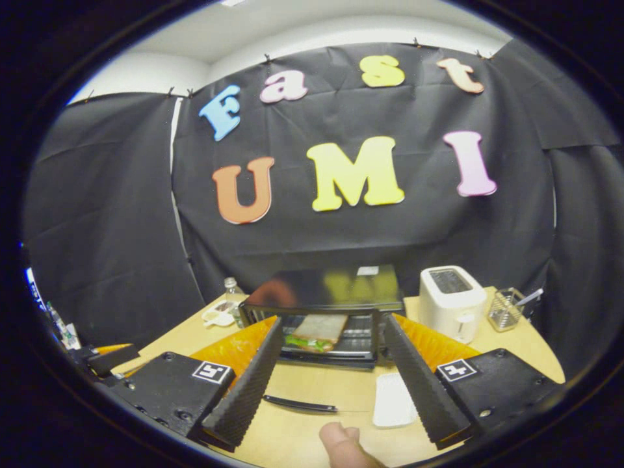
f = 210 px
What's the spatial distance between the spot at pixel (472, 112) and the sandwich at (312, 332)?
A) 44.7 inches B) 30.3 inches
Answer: A
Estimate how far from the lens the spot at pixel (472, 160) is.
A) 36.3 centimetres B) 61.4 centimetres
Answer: B
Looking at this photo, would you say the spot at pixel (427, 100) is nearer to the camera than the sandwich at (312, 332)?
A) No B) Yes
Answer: A
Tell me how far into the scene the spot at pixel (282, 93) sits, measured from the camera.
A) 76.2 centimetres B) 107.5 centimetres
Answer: A
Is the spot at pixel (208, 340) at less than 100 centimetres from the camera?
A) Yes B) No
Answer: A
